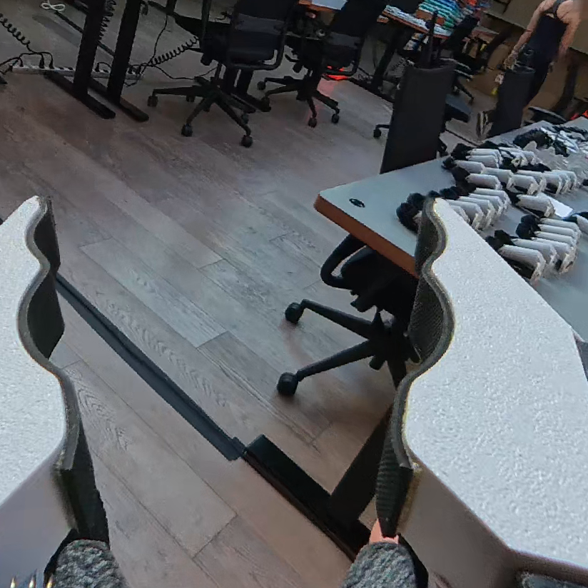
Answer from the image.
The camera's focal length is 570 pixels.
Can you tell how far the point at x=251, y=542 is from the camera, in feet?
4.6
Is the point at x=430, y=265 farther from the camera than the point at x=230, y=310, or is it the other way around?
point at x=230, y=310
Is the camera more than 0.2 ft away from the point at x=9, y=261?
yep
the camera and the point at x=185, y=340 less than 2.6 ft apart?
nope
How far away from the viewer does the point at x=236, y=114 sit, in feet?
11.1
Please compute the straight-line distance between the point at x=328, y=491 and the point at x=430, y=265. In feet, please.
5.2
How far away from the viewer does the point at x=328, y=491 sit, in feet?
5.3
